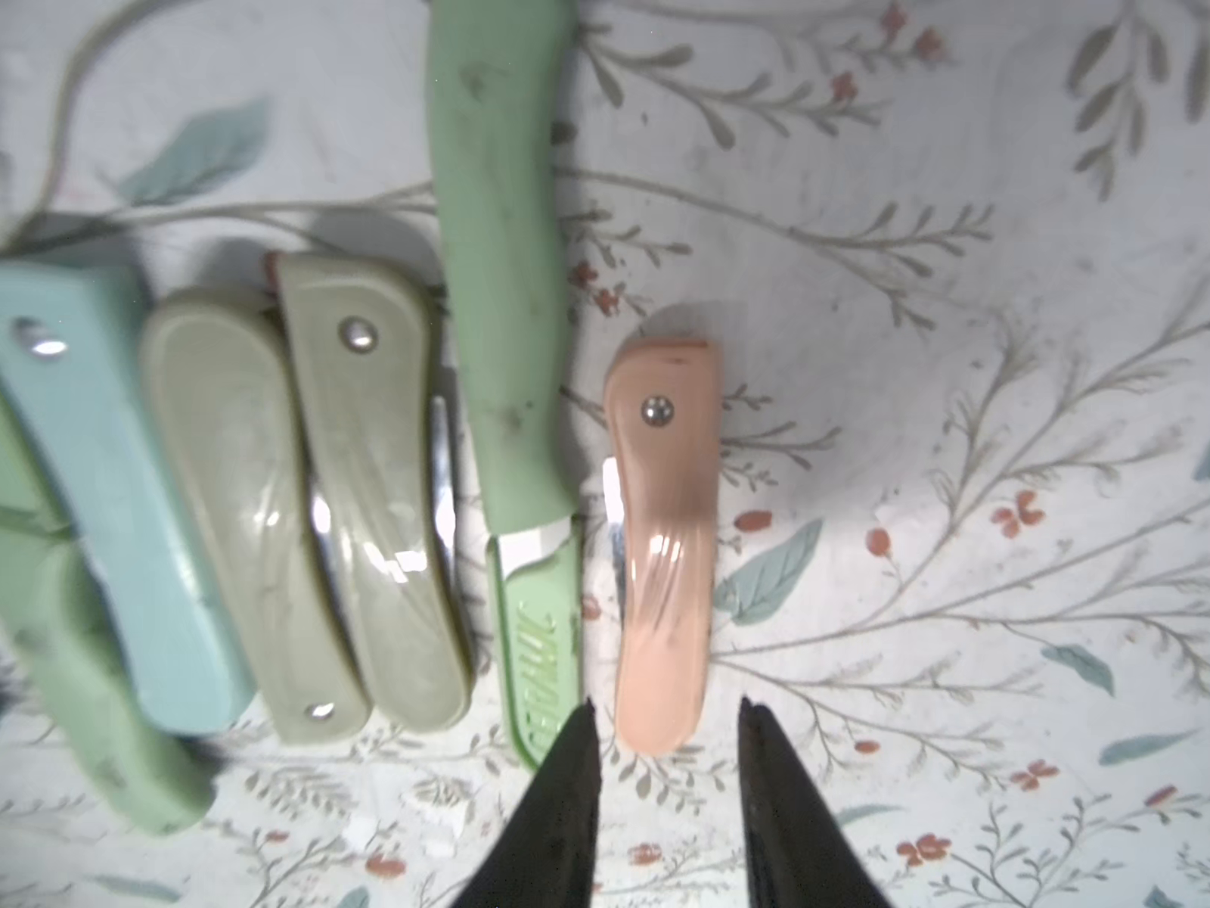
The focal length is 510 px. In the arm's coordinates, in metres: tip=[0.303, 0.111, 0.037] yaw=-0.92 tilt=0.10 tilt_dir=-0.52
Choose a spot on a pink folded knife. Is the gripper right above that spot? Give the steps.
Pink folded knife: pixel (665, 535)
Where the gripper would land: (675, 650)
Offset right in the image: about -0.002 m
Offset up in the image: about 0.028 m
Image right, in the arm's axes = (cos(yaw), sin(yaw)) = (cos(-0.92), sin(-0.92)) = (0.606, -0.796)
Image up, in the arm's axes = (-sin(yaw), cos(yaw)) = (0.796, 0.606)
Move = offset right * image right + offset up * image up = -0.002 * (0.606, -0.796) + 0.028 * (0.796, 0.606) = (0.021, 0.019) m
Goal = tip + move = (0.303, 0.111) + (0.021, 0.019) = (0.324, 0.130) m
Length of the move = sqrt(0.021^2 + 0.019^2) = 0.028 m
Lined up (within 0.02 m)? 0.028 >= 0.02, so no
